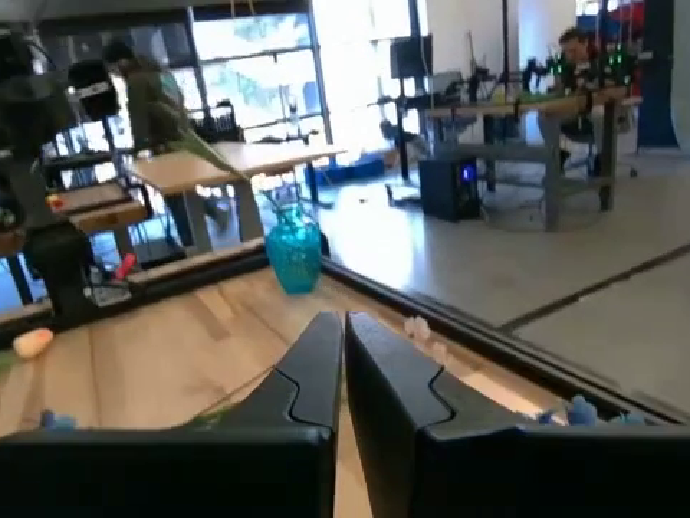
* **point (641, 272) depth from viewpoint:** 2.483 m.
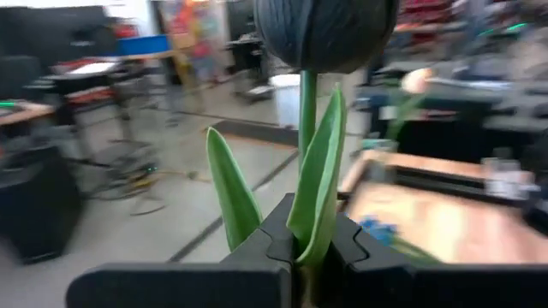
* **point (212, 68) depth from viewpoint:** 5.560 m.
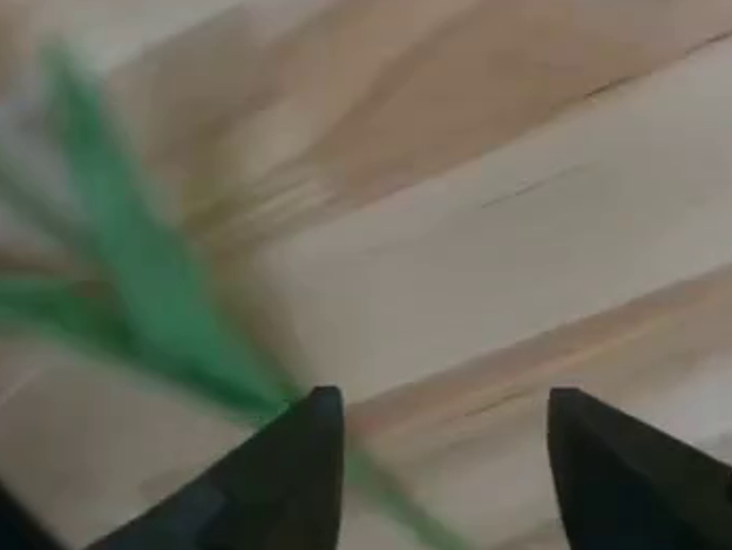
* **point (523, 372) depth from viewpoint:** 0.158 m.
